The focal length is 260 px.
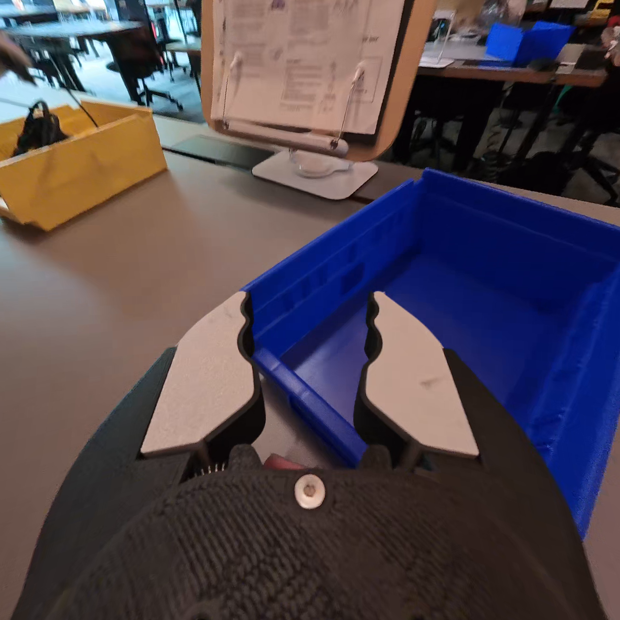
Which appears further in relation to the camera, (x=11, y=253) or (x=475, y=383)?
(x=11, y=253)

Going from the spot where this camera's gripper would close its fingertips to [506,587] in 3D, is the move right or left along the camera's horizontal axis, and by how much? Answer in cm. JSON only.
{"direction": "right", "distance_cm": 2.9}

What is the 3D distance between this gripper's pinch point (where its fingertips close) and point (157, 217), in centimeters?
42.7

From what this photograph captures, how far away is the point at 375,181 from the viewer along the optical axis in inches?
19.95

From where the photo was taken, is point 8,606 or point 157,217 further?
point 157,217

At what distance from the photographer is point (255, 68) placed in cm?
38.5

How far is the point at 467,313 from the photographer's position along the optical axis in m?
0.299

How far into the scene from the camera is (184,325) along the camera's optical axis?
30.3 centimetres

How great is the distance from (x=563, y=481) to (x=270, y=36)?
0.554 metres

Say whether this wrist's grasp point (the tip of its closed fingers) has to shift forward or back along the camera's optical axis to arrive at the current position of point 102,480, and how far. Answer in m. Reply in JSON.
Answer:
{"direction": "back", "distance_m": 0.090}

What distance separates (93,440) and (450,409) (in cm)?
9.0

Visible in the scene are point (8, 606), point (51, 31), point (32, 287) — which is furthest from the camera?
point (51, 31)

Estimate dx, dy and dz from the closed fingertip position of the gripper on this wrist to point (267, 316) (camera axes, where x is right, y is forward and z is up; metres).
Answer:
(-0.037, 0.082, -0.014)

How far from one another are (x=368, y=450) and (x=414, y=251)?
1.167 feet

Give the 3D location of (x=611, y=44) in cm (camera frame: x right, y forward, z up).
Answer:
(120.7, 104.1, 106.2)

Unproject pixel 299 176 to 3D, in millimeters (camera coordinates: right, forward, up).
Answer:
(-20, 519, 267)

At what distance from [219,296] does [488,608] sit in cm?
33.0

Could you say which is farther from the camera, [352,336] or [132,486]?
[352,336]

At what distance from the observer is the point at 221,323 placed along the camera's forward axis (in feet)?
0.335

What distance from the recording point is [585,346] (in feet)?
0.631

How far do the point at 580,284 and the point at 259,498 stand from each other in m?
0.362

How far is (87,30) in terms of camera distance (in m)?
2.319

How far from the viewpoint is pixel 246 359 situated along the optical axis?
85mm

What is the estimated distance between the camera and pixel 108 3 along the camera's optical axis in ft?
12.677

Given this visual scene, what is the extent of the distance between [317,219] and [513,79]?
133.3 centimetres

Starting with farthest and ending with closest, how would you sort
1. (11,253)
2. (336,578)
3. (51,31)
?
1. (51,31)
2. (11,253)
3. (336,578)

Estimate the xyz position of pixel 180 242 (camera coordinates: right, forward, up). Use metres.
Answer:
(-0.200, 0.400, 0.103)
